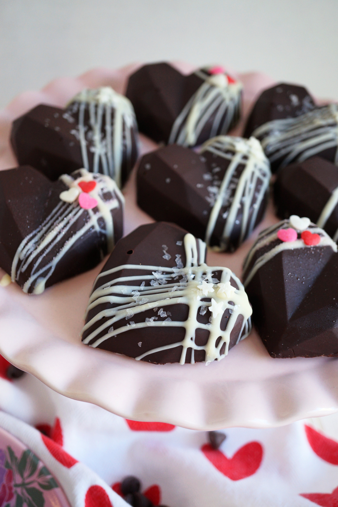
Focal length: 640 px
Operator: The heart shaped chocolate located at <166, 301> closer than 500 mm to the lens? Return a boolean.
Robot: True
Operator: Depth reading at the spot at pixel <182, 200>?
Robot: Approx. 301 mm.
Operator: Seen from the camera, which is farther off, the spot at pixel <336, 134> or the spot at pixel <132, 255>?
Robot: The spot at pixel <336, 134>.
